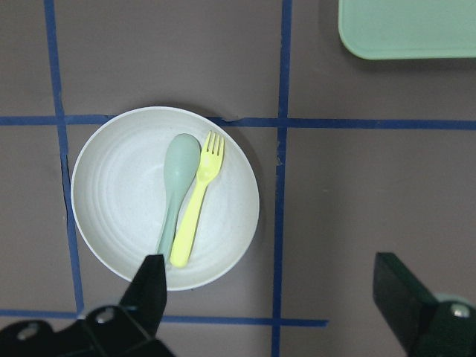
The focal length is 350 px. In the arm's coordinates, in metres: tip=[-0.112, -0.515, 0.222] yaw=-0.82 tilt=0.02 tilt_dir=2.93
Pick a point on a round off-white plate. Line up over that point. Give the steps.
Round off-white plate: pixel (117, 190)
Where the gripper would land: (262, 168)
Error right in the picture ≈ -0.160 m
Error up in the picture ≈ -0.022 m
Picture right, in the arm's axes = (cos(yaw), sin(yaw)) = (cos(-0.82), sin(-0.82)) = (0.682, -0.731)
Picture up, in the arm's axes = (-sin(yaw), cos(yaw)) = (0.731, 0.682)
Move = error right × picture right + error up × picture up = -0.160 × (0.682, -0.731) + (-0.022) × (0.731, 0.682) = (-0.125, 0.102) m
New position = tip + move = (-0.112, -0.515) + (-0.125, 0.102) = (-0.237, -0.413) m
Length of the move = √((-0.125)² + 0.102²) = 0.161 m
Lined up before the move (within 0.02 m)? 0.161 ≥ 0.02, so no
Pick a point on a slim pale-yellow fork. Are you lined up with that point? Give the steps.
Slim pale-yellow fork: pixel (213, 146)
Where the gripper would land: (262, 168)
Error right in the picture ≈ -0.050 m
Error up in the picture ≈ 0.025 m
Picture right, in the arm's axes = (cos(yaw), sin(yaw)) = (cos(-0.82), sin(-0.82)) = (0.682, -0.731)
Picture up, in the arm's axes = (-sin(yaw), cos(yaw)) = (0.731, 0.682)
Move = error right × picture right + error up × picture up = -0.050 × (0.682, -0.731) + 0.025 × (0.731, 0.682) = (-0.016, 0.054) m
New position = tip + move = (-0.112, -0.515) + (-0.016, 0.054) = (-0.128, -0.461) m
Length of the move = √((-0.016)² + 0.054²) = 0.056 m
Lined up (within 0.02 m)? 0.056 ≥ 0.02, so no
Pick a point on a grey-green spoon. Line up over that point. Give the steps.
Grey-green spoon: pixel (182, 155)
Where the gripper would land: (262, 168)
Error right in the picture ≈ -0.083 m
Error up in the picture ≈ 0.017 m
Picture right, in the arm's axes = (cos(yaw), sin(yaw)) = (cos(-0.82), sin(-0.82)) = (0.682, -0.731)
Picture up, in the arm's axes = (-sin(yaw), cos(yaw)) = (0.731, 0.682)
Move = error right × picture right + error up × picture up = -0.083 × (0.682, -0.731) + 0.017 × (0.731, 0.682) = (-0.044, 0.072) m
New position = tip + move = (-0.112, -0.515) + (-0.044, 0.072) = (-0.156, -0.443) m
Length of the move = √((-0.044)² + 0.072²) = 0.084 m
Lined up before the move (within 0.02 m)? 0.084 ≥ 0.02, so no
